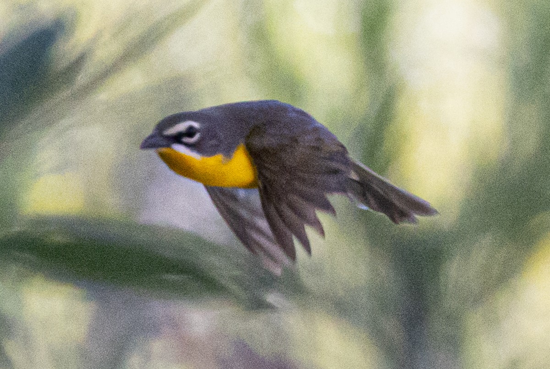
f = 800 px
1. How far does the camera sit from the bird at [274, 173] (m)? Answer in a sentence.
Relative to the camera, the bird at [274, 173] sits at a depth of 0.433 m.
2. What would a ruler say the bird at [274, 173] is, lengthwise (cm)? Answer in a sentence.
The real-world length of the bird at [274, 173] comes to approximately 16.5 cm.
